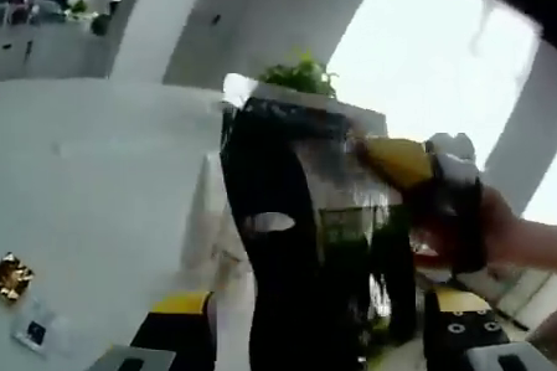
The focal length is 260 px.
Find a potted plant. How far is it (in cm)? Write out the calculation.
Pixel: (297, 75)
Edge pixels: (270, 65), (333, 77)
Size in the image = sqrt((333 - 270)^2 + (77 - 65)^2) = 64 px
Actual size: about 27.1 cm
Depth = focal length * actual size / size in the image = 260 * 27.1 / 64 = 110.1 cm
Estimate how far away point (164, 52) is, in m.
2.293
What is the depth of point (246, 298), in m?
0.320
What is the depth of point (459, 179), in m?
0.173
